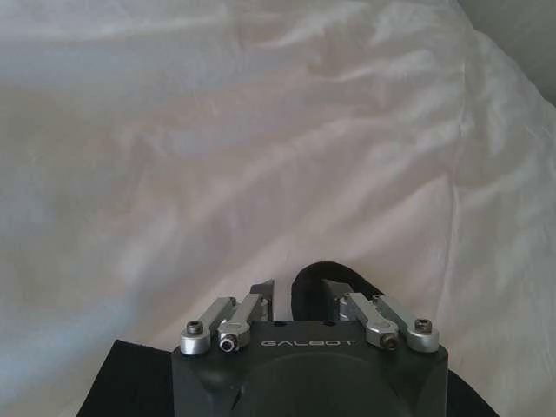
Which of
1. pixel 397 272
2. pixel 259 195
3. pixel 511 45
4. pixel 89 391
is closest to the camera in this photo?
pixel 89 391

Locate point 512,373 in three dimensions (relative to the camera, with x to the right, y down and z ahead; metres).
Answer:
(0.249, 0.171, 0.362)

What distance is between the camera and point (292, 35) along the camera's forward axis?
16.69 inches

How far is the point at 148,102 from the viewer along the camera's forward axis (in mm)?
262

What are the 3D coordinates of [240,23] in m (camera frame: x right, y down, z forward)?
(-0.040, -0.199, 0.359)

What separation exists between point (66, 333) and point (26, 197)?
0.250 ft

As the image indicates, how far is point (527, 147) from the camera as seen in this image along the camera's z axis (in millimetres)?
741

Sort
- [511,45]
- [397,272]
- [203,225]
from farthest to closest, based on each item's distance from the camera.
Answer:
[511,45], [397,272], [203,225]

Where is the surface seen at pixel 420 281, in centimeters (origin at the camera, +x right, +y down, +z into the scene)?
(14.4, 7.1, 34.7)

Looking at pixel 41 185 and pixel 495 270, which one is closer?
pixel 41 185

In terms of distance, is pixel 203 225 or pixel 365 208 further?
pixel 365 208

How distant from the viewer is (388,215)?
1.217 feet

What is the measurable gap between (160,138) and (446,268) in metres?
0.321

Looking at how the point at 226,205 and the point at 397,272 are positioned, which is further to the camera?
the point at 397,272

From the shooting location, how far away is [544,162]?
758mm

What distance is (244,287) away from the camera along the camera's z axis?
24.9 centimetres

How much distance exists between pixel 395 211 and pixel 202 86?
23.9cm

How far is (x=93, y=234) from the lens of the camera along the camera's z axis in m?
0.203

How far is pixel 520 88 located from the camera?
3.137 ft

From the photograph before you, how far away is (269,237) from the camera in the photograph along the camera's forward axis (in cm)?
28.3

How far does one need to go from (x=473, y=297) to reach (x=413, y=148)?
8.01 inches

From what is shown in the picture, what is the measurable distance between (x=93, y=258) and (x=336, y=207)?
219 millimetres

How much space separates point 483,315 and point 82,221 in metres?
0.403
